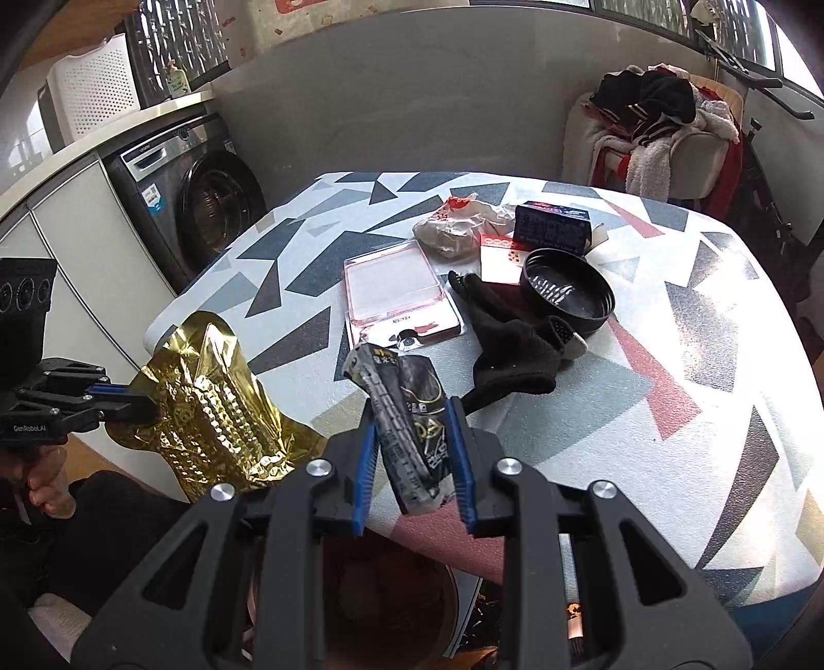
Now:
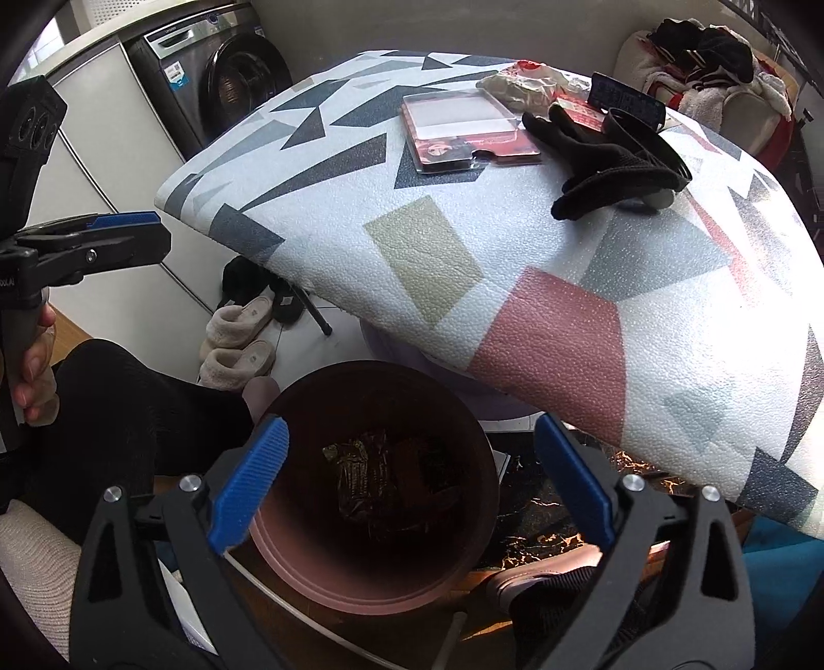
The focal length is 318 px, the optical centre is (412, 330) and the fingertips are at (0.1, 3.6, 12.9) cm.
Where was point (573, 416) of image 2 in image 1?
[468, 567]
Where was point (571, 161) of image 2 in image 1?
[481, 342]
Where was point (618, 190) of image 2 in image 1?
[514, 385]
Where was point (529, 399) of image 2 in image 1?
[435, 556]
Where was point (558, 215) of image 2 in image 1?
[465, 409]
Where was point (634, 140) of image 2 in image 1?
[543, 301]
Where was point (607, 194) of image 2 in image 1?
[505, 389]
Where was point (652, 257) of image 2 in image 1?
[555, 423]
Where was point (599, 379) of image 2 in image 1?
[487, 543]
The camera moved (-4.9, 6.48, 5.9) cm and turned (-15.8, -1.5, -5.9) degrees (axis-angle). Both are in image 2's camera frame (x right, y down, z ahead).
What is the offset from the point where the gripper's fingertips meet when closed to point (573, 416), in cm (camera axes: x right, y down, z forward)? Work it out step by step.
Match in image 1: (468, 567)
Lens distortion: too large to triangulate
Depth by eye ≈ 13.2 cm
Right of the camera ≈ 7.6 cm
Down from the camera ≈ 4.0 cm
Offset = (right, down, depth) − fingertips = (7.6, 4.0, 13.2) − (0.1, 3.6, 12.9) = (7.5, 0.4, 0.3) cm
Between the fingers? no
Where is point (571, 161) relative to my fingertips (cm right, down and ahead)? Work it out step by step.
Match in image 1: (481, 342)
Lens distortion: too large to triangulate
Depth by eye ≈ 18.0 cm
Right of the camera ≈ 11.3 cm
Down from the camera ≈ -12.0 cm
Offset = (right, down, depth) − fingertips = (11.3, -12.0, 18.0) − (0.1, 3.6, 12.9) = (11.2, -15.6, 5.1) cm
Between the fingers? no
